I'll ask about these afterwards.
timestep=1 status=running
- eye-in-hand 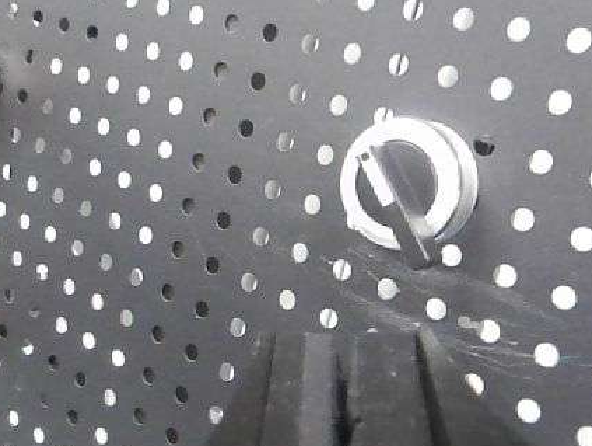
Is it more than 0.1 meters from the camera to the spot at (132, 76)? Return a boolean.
True

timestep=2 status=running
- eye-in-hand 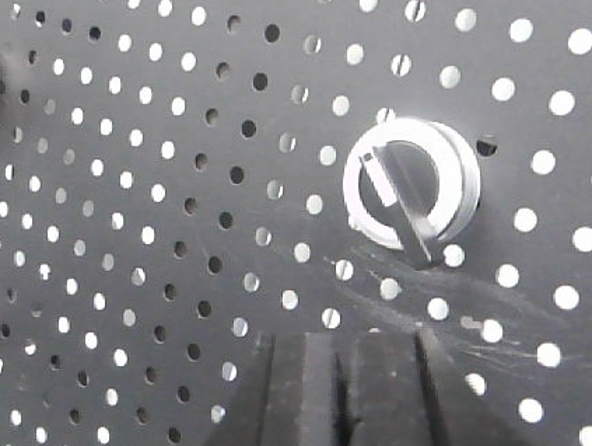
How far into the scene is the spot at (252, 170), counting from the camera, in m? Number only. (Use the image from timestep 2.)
0.237

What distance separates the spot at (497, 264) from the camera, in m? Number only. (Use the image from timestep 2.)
0.196

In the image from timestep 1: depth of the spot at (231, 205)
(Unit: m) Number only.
0.245

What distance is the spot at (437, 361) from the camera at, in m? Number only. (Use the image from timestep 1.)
0.103

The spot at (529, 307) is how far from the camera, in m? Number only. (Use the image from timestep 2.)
0.196

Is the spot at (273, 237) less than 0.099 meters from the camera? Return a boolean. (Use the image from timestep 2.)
False

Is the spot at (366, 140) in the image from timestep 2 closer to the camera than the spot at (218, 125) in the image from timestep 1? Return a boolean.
True

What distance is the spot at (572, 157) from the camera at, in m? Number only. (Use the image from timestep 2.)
0.184

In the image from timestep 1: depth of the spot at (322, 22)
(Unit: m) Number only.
0.221

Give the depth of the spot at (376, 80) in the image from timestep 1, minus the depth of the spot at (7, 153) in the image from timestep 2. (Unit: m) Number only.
-0.087

